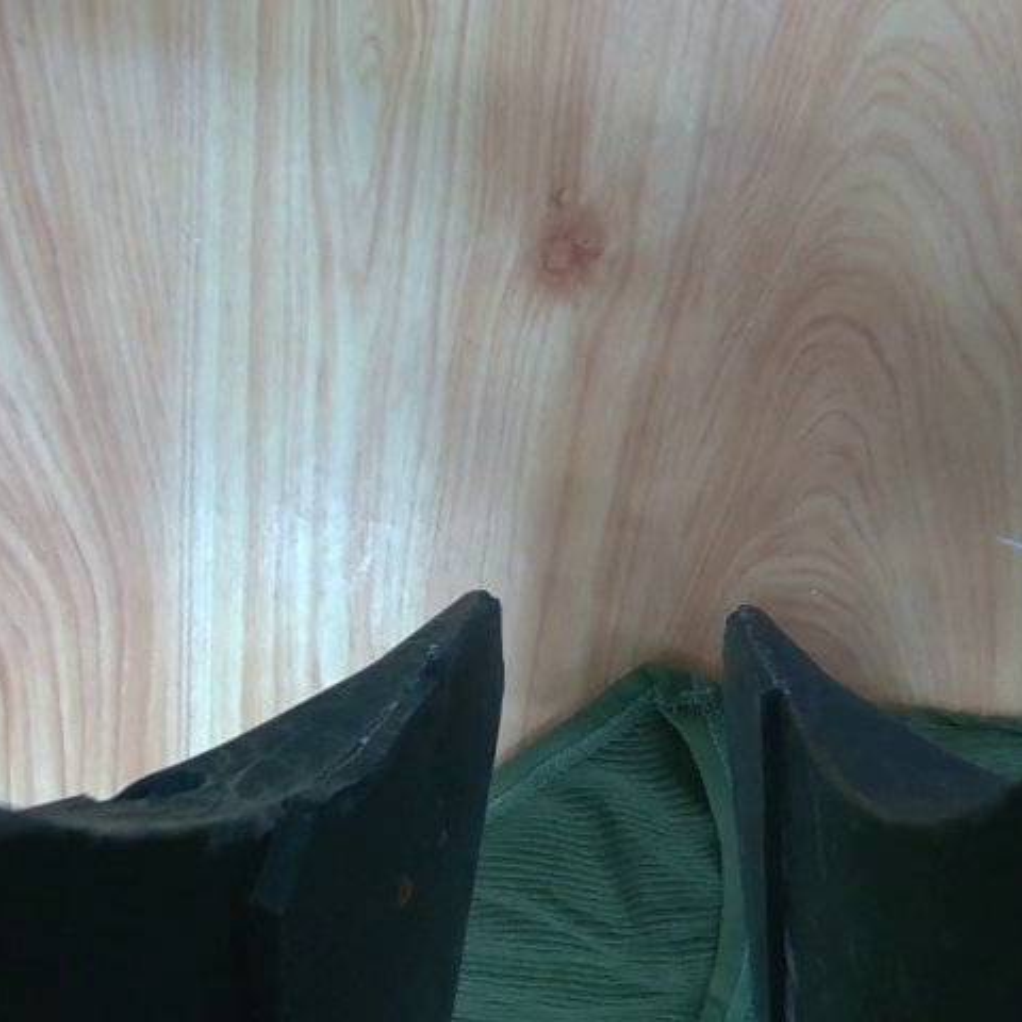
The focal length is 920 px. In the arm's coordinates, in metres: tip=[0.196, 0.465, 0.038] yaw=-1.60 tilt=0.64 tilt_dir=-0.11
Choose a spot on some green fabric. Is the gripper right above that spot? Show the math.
Green fabric: at (607, 903)
Where the gripper would land: (609, 578)
Offset right in the picture ≈ -0.002 m
Offset up in the picture ≈ -0.069 m
Picture right, in the arm's axes = (cos(yaw), sin(yaw)) = (cos(-1.60), sin(-1.60)) = (-0.029, -1.000)
Picture up, in the arm's axes = (-sin(yaw), cos(yaw)) = (1.000, -0.029)
Move = offset right × picture right + offset up × picture up = -0.002 × (-0.029, -1.000) + (-0.069) × (1.000, -0.029) = (-0.069, 0.004) m
Goal = tip + move = (0.196, 0.465) + (-0.069, 0.004) = (0.127, 0.469) m
Length of the move = √((-0.069)² + 0.004²) = 0.069 m
Lined up (within 0.02 m)? 0.069 ≥ 0.02, so no
